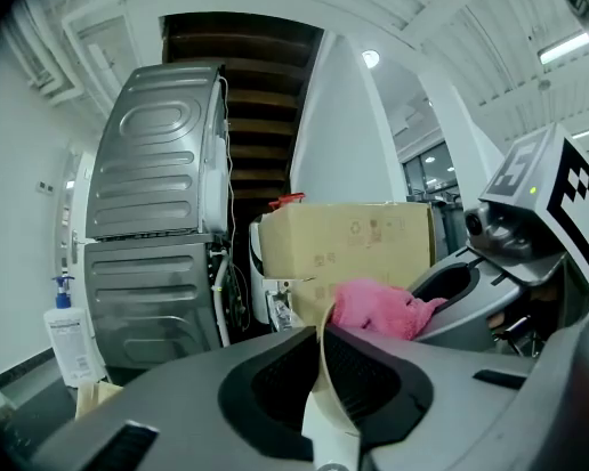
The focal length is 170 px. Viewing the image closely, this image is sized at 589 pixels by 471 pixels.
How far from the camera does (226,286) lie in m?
0.67

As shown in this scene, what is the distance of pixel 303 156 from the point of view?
73.60 inches

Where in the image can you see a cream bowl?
(324,407)

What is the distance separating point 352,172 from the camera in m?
1.02

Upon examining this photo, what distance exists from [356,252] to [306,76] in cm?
164.0

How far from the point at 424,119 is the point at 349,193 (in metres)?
4.56

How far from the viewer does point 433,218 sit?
51.1cm

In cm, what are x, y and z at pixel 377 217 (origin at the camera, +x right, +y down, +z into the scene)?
(22.3, -5.1, 43.1)

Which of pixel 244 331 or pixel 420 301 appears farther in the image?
pixel 244 331

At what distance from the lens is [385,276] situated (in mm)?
435

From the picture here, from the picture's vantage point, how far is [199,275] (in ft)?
1.75

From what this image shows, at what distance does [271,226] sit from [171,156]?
0.46 metres

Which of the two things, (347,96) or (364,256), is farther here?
(347,96)

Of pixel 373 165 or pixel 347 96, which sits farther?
pixel 347 96

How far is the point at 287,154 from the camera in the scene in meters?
1.81

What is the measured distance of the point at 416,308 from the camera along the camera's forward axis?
0.285 ft

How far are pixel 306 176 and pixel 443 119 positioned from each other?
144.0 cm

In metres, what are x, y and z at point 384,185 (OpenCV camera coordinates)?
(0.444, -0.257, 0.771)
